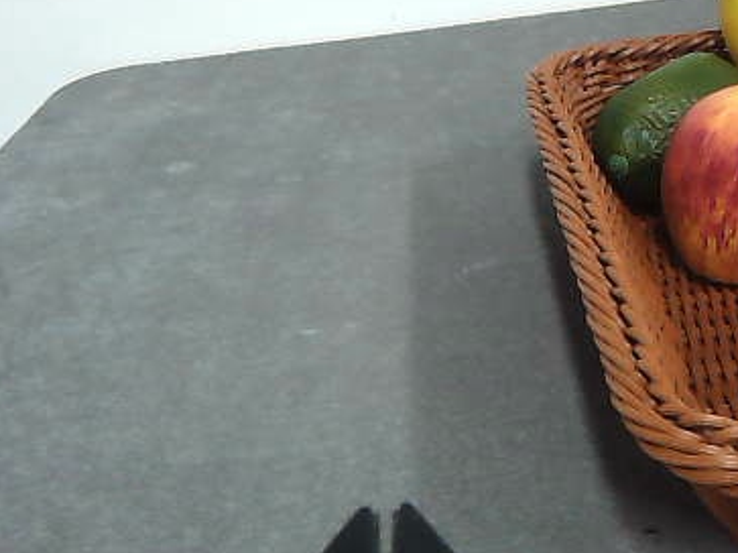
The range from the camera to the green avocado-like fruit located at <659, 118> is 37 cm.
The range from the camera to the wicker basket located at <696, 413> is 21 cm.
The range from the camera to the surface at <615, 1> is 70 cm.
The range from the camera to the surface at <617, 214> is 36 cm.
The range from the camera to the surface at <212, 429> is 33 cm.
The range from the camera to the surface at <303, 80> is 66 cm.
